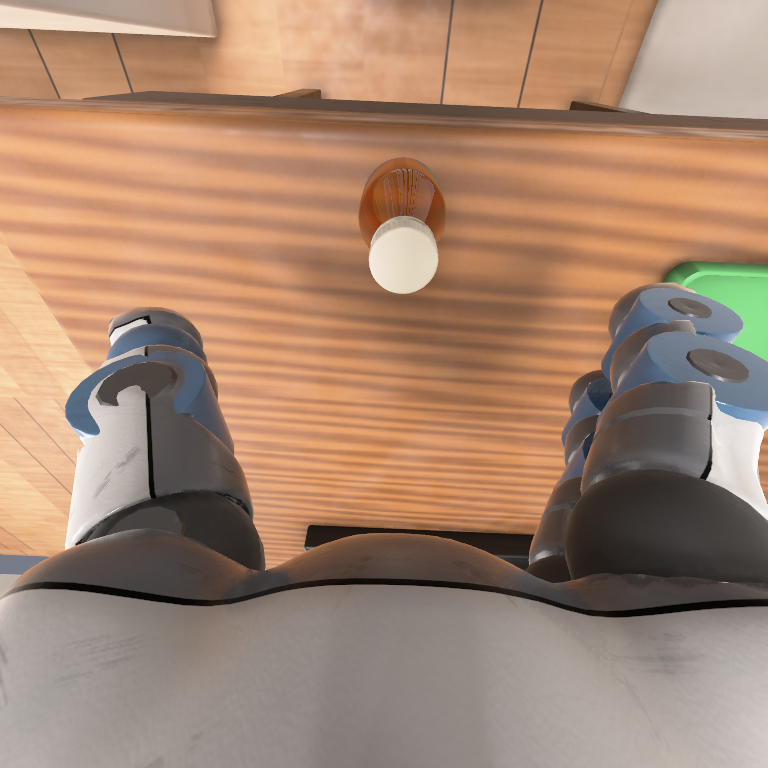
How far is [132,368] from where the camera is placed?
0.257ft

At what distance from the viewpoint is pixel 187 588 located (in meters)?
0.040

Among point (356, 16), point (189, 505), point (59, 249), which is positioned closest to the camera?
point (189, 505)

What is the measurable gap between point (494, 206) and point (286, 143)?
0.365 feet

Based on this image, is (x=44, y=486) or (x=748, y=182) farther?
(x=44, y=486)

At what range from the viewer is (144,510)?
55 millimetres

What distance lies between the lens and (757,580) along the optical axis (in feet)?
0.126

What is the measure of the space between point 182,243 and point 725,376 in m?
0.246

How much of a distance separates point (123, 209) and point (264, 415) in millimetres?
171

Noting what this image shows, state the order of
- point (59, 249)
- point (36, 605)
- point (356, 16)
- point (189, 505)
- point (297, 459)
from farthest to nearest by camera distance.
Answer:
point (356, 16) → point (297, 459) → point (59, 249) → point (189, 505) → point (36, 605)

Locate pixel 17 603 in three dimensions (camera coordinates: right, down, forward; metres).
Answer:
(-0.036, 0.022, 0.036)

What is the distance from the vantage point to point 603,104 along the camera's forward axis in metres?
0.763

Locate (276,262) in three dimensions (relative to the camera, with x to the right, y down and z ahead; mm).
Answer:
(-65, -74, 217)

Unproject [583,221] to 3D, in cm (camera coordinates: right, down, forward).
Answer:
(11.0, -8.9, 19.6)

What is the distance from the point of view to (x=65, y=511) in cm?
219.4

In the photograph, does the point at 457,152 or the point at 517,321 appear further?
the point at 517,321

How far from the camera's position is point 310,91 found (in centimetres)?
75.0

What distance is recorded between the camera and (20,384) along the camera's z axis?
1.480m

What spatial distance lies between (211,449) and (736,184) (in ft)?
0.877

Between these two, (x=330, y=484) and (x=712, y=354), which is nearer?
(x=712, y=354)

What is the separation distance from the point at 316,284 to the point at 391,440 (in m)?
0.160

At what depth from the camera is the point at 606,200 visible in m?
0.189
